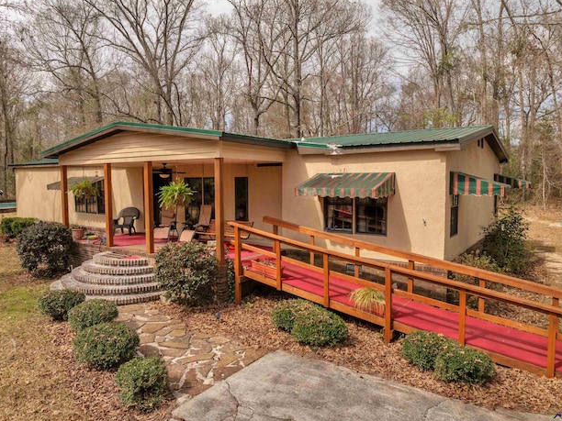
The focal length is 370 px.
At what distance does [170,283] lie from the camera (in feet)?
26.0

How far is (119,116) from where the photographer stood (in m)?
24.1

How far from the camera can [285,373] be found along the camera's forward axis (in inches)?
214

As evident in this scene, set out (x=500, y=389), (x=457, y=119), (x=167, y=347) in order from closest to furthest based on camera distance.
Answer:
(x=500, y=389) → (x=167, y=347) → (x=457, y=119)

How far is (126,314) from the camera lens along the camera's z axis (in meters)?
7.93

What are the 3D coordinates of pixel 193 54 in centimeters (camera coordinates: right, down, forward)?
(-626, -1114, 2619)

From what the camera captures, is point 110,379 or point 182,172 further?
point 182,172

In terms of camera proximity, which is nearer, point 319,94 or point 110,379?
point 110,379

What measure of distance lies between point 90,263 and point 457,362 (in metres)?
9.24

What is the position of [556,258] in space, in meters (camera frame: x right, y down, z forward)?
(10.37, 1.80, 14.04)

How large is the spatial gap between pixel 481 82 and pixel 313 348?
27945 millimetres

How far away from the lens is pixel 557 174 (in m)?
28.7

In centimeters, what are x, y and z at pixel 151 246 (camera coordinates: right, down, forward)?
(-357, 99, 1015)

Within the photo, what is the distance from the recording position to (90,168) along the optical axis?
1588 centimetres

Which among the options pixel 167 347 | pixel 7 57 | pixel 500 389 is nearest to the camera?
pixel 500 389

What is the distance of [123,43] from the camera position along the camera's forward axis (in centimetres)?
2445

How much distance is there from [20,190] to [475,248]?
20808 millimetres

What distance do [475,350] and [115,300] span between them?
7.36 meters

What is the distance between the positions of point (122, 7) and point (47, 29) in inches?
205

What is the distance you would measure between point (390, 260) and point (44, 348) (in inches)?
289

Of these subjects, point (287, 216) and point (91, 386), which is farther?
point (287, 216)

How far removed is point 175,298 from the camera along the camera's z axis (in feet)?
26.6

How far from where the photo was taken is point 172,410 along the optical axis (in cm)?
457
